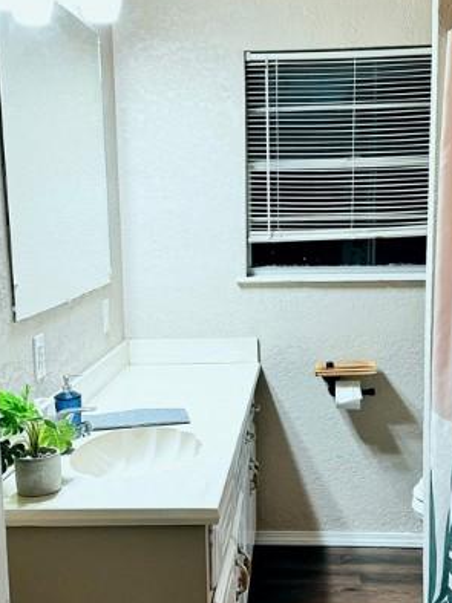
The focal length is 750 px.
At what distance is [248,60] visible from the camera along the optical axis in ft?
10.1

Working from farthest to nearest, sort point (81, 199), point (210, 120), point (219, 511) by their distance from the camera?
point (210, 120), point (81, 199), point (219, 511)

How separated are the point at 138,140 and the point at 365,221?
1004 mm

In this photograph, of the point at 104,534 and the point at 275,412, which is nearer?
the point at 104,534

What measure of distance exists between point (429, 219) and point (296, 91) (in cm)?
99

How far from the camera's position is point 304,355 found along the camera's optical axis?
315cm

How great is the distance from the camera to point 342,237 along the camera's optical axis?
3179 millimetres

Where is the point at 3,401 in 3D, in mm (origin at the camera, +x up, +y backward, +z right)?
(-215, -1591, -474)

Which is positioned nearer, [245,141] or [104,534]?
[104,534]

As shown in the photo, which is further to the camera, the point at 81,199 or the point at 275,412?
the point at 275,412

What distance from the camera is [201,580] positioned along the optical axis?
1582 mm

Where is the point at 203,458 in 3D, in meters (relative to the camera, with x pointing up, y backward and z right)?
(-0.39, -1.85, -0.06)

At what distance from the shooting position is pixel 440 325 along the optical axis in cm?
215

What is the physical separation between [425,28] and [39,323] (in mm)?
1940

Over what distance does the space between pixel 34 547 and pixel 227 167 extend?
74.8 inches

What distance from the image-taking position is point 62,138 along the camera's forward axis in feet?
7.64

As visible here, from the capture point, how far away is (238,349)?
10.4 feet

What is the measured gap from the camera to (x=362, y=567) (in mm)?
3023

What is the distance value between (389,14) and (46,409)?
2.05 m

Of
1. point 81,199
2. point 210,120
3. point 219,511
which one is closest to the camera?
point 219,511

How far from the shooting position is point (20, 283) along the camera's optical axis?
1.98m

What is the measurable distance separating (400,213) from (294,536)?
1.45m

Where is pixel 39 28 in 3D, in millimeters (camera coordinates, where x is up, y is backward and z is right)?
(764, -2118, -523)
